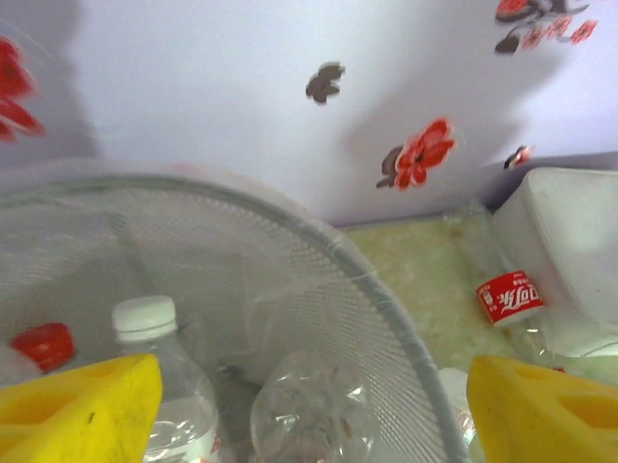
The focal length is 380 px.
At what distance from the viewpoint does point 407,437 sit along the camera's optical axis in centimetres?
14.5

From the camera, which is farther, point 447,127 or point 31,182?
point 447,127

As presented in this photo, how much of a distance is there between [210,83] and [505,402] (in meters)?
0.310

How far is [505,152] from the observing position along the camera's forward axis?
0.493 meters

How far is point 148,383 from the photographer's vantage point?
3.45 inches

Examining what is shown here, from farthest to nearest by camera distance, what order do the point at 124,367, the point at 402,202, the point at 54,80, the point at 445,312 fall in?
the point at 402,202 > the point at 445,312 > the point at 54,80 > the point at 124,367

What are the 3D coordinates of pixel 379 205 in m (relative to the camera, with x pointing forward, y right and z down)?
(0.527, 0.098, -0.035)

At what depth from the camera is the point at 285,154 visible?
15.82 inches

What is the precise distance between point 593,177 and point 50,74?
2.044ft

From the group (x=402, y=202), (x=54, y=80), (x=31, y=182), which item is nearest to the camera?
(x=31, y=182)

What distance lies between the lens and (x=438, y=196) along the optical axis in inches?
21.31

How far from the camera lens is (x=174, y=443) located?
0.637ft

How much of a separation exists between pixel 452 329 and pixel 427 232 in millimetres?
140

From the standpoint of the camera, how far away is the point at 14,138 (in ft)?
1.021

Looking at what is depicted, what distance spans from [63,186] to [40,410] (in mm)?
129

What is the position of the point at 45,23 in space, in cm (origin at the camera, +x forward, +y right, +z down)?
(24.8, -17.4, -13.7)

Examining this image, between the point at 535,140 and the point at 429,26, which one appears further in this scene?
the point at 535,140

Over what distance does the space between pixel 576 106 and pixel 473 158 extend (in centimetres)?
12.6

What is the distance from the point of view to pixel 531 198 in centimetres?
47.8

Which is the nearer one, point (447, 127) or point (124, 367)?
point (124, 367)

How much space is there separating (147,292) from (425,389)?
170 millimetres

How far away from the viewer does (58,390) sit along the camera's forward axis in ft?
0.232

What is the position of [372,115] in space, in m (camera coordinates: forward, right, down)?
(0.384, 0.064, -0.118)
